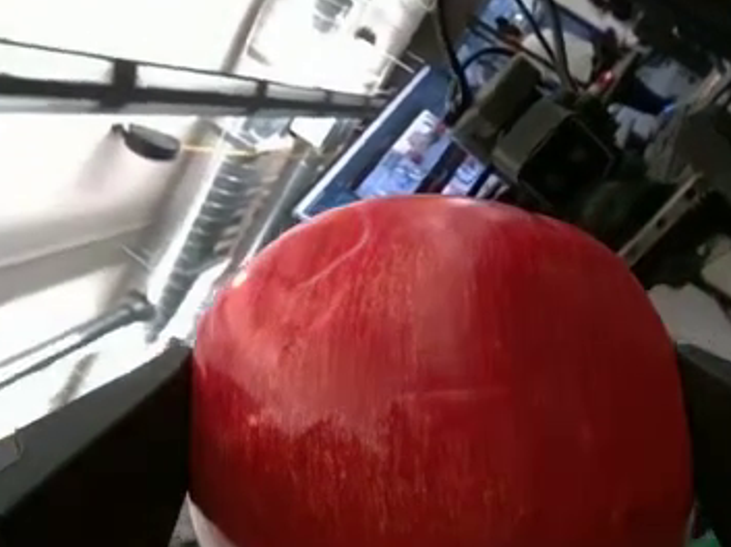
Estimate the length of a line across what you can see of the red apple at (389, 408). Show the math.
Actual span: about 6.6 cm
Edges: (191, 408), (684, 408)
Span in pixels = 684 - 191 = 493 px
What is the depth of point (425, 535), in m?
0.08
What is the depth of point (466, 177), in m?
1.69
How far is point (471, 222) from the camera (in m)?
0.09
